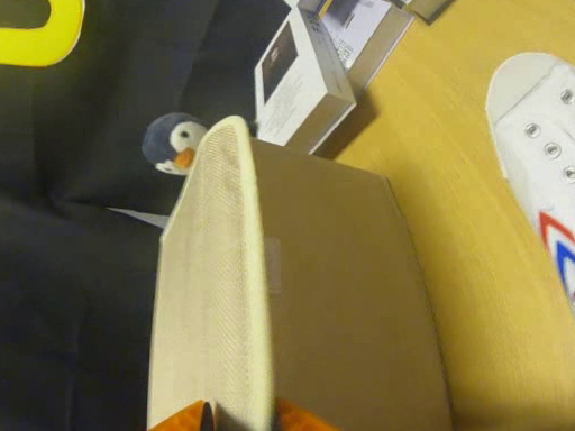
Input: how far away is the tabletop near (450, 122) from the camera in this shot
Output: roughly 29.2 cm
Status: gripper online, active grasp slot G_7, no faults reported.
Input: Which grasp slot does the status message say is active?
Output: G_7
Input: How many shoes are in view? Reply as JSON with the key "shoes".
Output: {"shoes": 1}
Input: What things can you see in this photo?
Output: A tan object with a mesh-textured side, a plush penguin, some boxes, a white shoe, a yellow curved item, a wooden surface and black fabric.
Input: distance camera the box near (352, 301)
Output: roughly 22.2 cm
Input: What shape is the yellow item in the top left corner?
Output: Curved, like a hook
